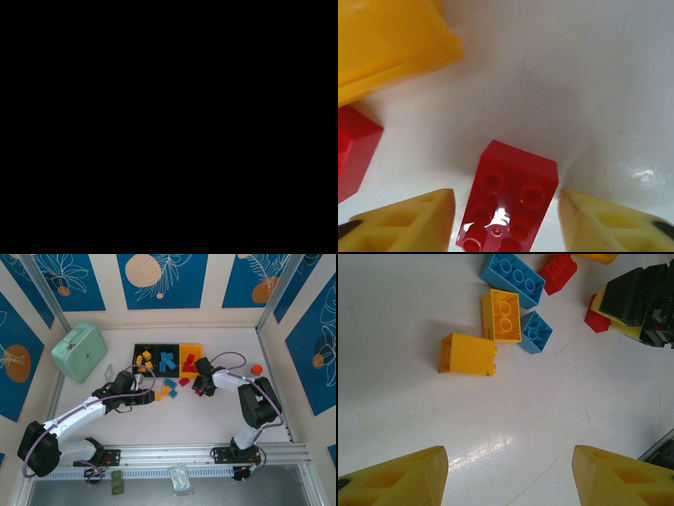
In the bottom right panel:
The distance between the lens and the yellow brick at pixel [468, 354] is 17 cm.
In the tool frame, the up-or-down offset from the tool line to the yellow brick at pixel [468, 354] is 2 cm up.
Centering the tool tip on the yellow brick at pixel [468, 354] calls for a sideways translation of 3 cm to the left.
